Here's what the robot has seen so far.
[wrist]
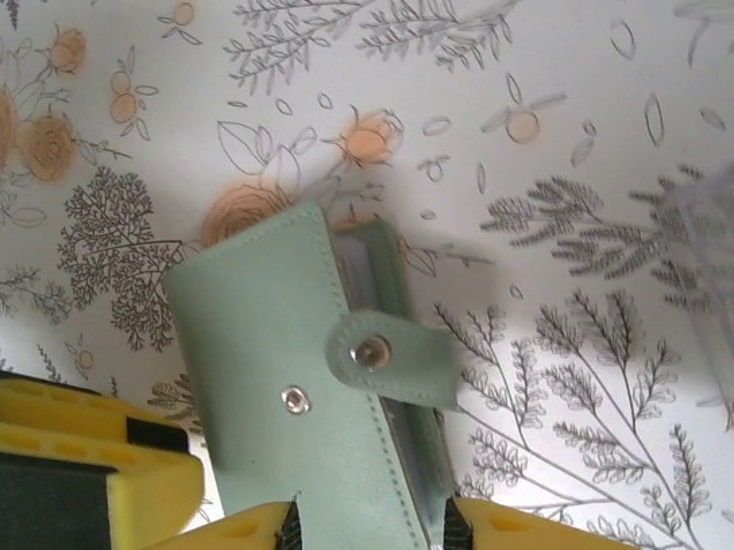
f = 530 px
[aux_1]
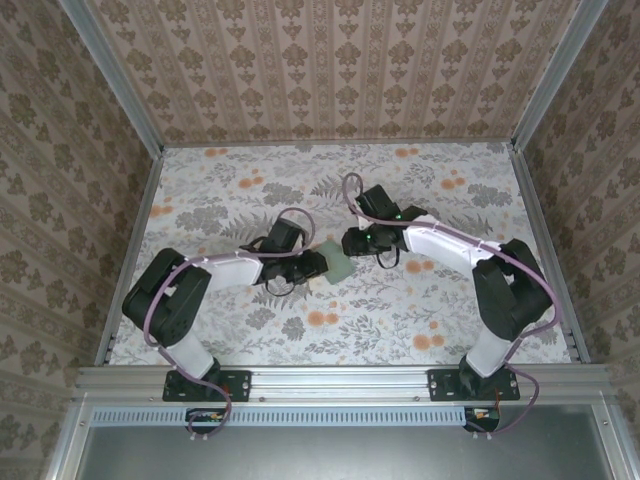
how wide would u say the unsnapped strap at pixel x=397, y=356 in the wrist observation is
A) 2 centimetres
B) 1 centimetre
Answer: A)
